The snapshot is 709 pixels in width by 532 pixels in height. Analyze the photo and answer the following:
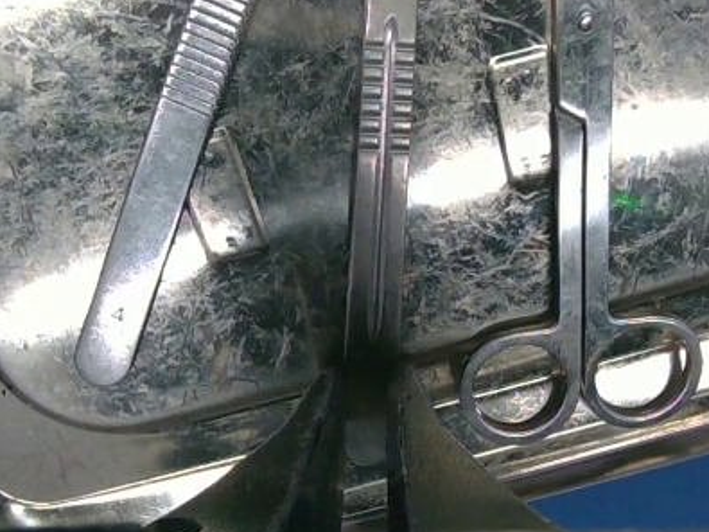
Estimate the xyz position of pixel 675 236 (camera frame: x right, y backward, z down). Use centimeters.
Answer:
(6.5, -13.7, -0.6)

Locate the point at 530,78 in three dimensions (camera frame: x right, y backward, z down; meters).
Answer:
(0.032, -0.125, -0.034)

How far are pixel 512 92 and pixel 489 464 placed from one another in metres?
0.07

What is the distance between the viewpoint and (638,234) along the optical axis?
13.7cm

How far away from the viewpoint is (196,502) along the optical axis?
8.3 centimetres

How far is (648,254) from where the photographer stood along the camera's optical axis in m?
0.14

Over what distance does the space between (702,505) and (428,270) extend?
9.4 centimetres

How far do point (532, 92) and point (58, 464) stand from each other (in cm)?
12.4

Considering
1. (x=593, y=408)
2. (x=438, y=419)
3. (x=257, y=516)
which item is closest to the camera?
(x=257, y=516)

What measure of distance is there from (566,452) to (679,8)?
95 mm

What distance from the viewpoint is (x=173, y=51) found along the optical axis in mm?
122

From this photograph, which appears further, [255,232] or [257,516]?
[255,232]

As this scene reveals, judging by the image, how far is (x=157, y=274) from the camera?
13.8cm

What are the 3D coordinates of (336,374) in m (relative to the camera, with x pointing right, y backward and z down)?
(-0.003, -0.142, 0.022)

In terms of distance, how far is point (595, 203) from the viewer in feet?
0.44

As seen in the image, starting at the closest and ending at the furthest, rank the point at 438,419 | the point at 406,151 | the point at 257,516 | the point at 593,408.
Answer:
1. the point at 257,516
2. the point at 438,419
3. the point at 406,151
4. the point at 593,408

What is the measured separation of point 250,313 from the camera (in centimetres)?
14.1

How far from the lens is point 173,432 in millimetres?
152

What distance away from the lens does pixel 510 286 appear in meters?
0.14

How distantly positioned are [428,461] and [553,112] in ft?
0.23

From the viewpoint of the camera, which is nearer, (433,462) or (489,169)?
(433,462)

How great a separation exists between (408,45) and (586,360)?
7.5 centimetres
